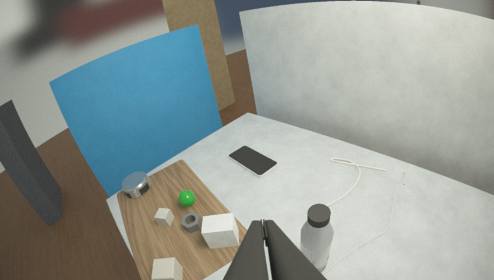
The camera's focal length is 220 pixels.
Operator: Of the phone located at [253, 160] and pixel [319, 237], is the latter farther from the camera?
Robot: No
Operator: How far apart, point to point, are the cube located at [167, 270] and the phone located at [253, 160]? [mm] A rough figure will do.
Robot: 357
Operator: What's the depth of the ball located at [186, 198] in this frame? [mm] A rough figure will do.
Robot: 482
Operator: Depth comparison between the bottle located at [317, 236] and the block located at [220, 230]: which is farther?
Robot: block
